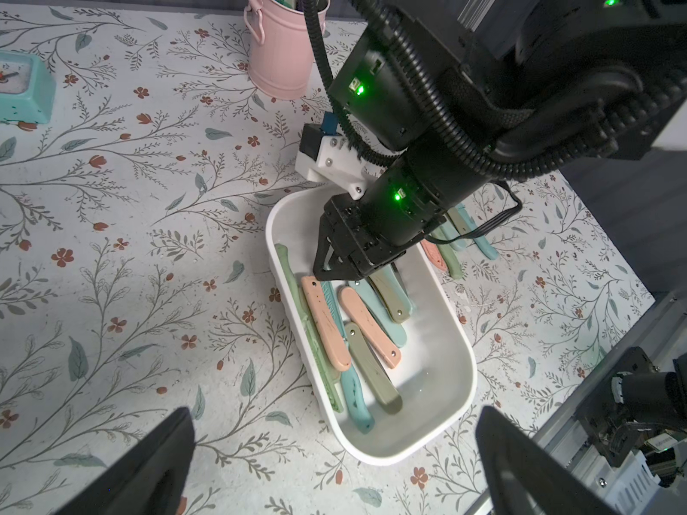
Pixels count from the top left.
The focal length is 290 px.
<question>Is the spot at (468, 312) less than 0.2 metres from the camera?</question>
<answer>no</answer>
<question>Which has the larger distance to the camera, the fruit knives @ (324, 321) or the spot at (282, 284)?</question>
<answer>the fruit knives @ (324, 321)</answer>
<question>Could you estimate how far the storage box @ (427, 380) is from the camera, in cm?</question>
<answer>32.7 centimetres</answer>
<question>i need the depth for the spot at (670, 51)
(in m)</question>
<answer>0.120 metres</answer>
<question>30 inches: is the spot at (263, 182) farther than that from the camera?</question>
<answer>no</answer>
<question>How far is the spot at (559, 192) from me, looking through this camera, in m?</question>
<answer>0.592 metres</answer>
